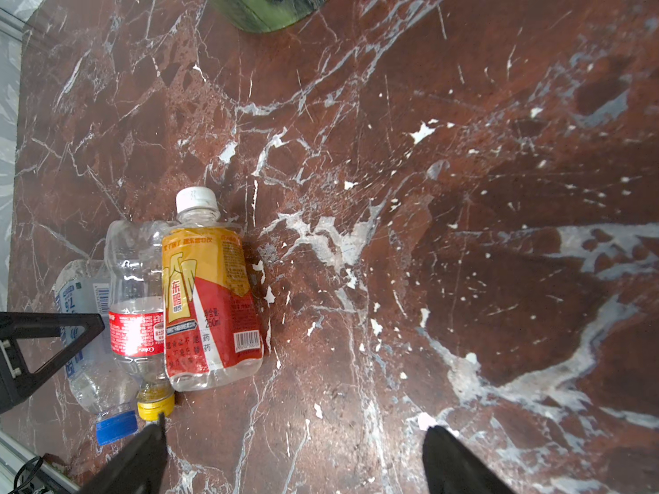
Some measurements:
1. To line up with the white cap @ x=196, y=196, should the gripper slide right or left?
Left.
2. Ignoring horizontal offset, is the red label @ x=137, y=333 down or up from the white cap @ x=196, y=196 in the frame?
Down.
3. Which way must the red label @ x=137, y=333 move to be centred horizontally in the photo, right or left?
Right.
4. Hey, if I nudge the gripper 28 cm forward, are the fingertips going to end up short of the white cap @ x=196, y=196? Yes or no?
No.
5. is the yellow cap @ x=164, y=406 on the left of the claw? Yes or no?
Yes.
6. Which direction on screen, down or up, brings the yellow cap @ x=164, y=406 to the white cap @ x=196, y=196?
Up.
